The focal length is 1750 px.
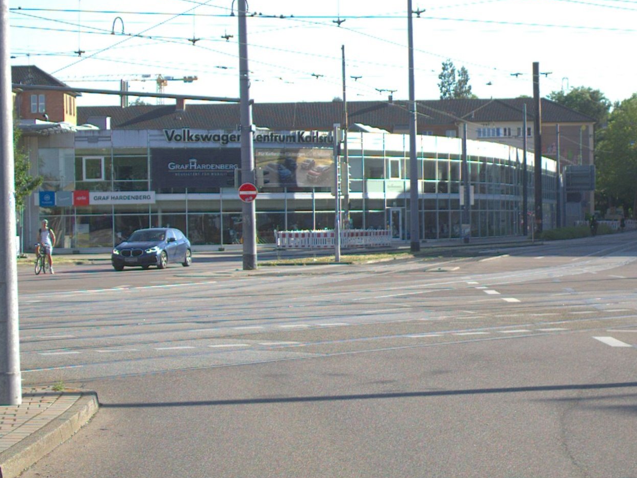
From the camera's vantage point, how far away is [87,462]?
37.4ft

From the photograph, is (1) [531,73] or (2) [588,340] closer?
(2) [588,340]

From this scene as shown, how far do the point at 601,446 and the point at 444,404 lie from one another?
9.03 ft

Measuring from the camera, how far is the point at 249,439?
1281 centimetres

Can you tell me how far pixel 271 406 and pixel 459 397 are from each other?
1826 millimetres

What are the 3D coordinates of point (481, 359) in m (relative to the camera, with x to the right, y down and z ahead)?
(1.81, 1.34, 19.46)

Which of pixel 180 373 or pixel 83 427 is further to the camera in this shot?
pixel 180 373

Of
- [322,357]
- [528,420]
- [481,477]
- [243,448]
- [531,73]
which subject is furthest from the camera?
[531,73]

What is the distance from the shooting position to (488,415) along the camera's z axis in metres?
14.5

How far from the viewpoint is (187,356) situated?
2018 cm

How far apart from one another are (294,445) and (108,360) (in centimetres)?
738

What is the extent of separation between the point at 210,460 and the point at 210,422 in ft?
7.76

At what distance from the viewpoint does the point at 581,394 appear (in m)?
16.2

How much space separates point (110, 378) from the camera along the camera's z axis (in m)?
17.4

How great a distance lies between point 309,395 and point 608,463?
4.56 metres

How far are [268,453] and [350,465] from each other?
766 millimetres

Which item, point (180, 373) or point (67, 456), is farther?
point (180, 373)

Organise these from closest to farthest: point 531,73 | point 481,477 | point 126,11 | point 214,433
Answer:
point 481,477 → point 214,433 → point 126,11 → point 531,73

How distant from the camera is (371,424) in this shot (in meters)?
13.8

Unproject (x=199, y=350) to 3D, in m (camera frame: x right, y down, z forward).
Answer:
(-1.43, 1.33, 21.01)

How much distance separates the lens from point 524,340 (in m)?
22.2

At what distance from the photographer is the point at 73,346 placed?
2192 cm

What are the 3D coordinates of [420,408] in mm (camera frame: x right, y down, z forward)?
(879, 1451, 15053)
